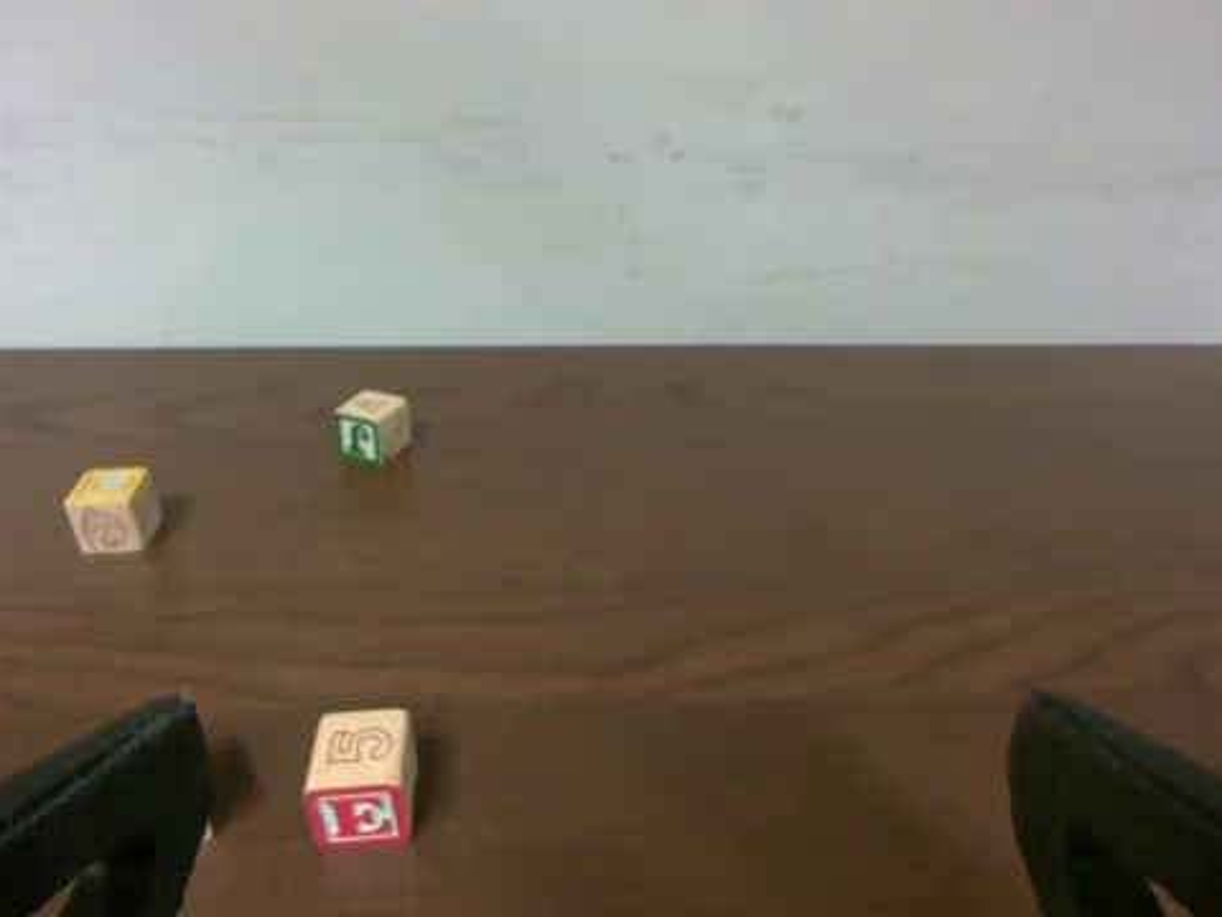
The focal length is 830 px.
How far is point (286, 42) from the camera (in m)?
0.539
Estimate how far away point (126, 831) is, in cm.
8.3
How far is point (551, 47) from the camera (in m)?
0.544
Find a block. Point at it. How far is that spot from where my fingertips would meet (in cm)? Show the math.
Where the fingertips would meet: at (593, 758), depth ~ 9.5 cm
Block: at (362, 760), depth ~ 26.1 cm
Ahead = object depth - fingertip depth = 26.1 - 9.5 = 16.6 cm
Right of the fingertips ~ -7.4 cm
Down from the fingertips ~ 6.2 cm
Distance = sqrt(ahead**2 + right**2 + down**2) = sqrt(16.6**2 + (-7.4)**2 + 6.2**2) = 19.2 cm
